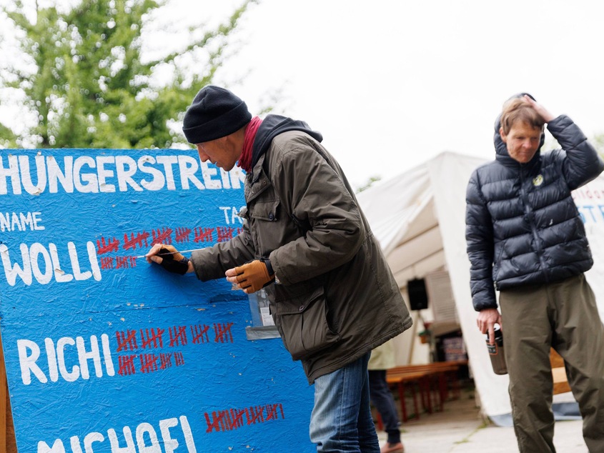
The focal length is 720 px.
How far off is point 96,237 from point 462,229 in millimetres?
4414

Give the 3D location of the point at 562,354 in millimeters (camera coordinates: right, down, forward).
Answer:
(1185, 583, 3275)

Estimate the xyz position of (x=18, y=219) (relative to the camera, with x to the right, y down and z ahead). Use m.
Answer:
(-1.11, -0.03, 2.83)

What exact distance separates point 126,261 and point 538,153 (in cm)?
196

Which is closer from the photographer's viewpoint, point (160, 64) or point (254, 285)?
point (254, 285)

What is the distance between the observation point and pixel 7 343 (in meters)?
2.66

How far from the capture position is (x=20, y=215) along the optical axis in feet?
9.32

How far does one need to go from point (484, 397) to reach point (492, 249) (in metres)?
3.19

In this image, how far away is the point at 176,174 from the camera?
325 centimetres

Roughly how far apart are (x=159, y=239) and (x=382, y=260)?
1.03 metres

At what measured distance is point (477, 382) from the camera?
21.0 ft

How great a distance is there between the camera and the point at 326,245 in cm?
239

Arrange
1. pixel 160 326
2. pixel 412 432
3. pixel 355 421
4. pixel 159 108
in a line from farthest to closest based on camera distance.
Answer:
pixel 159 108
pixel 412 432
pixel 160 326
pixel 355 421

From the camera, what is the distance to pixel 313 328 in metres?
2.48

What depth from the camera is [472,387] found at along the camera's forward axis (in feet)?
37.4

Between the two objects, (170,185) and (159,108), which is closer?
(170,185)

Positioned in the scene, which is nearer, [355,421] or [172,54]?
[355,421]

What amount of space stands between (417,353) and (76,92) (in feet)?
23.6

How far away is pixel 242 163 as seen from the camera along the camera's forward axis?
271cm

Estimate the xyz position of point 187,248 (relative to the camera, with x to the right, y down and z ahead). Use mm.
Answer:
(-502, 96, 3172)

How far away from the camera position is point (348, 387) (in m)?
2.48

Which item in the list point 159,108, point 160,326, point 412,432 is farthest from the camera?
point 159,108

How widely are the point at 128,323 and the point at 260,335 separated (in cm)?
58
